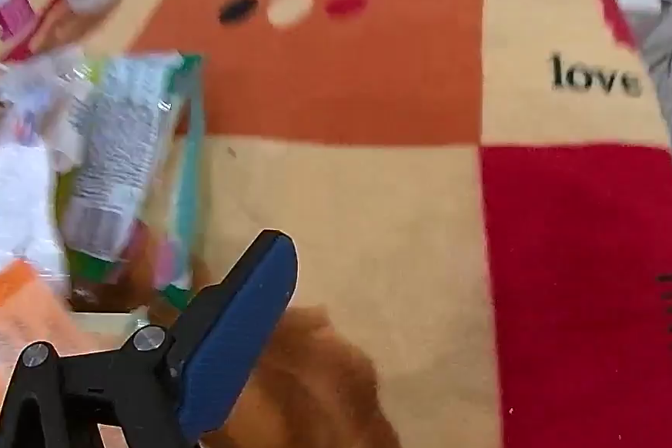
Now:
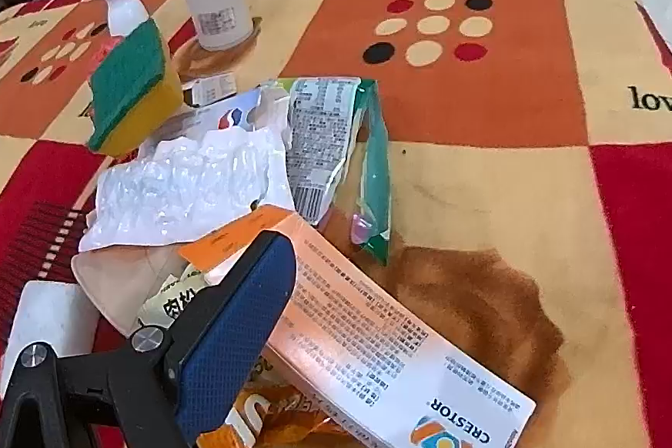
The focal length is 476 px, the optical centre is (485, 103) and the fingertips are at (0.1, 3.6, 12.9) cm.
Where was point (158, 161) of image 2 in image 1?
out of view
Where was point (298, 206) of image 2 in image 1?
[81, 243]
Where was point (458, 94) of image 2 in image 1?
[319, 65]
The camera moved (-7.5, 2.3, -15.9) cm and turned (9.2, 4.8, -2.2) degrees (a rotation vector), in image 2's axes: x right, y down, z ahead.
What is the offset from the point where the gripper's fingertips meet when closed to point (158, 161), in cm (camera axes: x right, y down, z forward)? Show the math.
Same point in image 1: out of view, so can't triangulate
Estimated depth: about 20.9 cm
Right of the camera: about -17.5 cm
Down from the camera: about 3.1 cm
From the fingertips = (right, down, depth) - fingertips = (-17.5, 3.1, 20.9) - (0.1, 3.6, 12.9) = (-17.6, -0.5, 8.0) cm
Is that point where the fingertips would close? no
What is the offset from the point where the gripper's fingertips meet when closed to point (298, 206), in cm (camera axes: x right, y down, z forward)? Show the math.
Same point in image 1: (81, 243)
Lens distortion: too large to triangulate
Estimated depth: about 25.4 cm
Right of the camera: about -10.8 cm
Down from the camera: about 5.9 cm
From the fingertips = (right, down, depth) - fingertips = (-10.8, 5.9, 25.4) - (0.1, 3.6, 12.9) = (-10.9, 2.3, 12.5) cm
Is that point where the fingertips would close? no
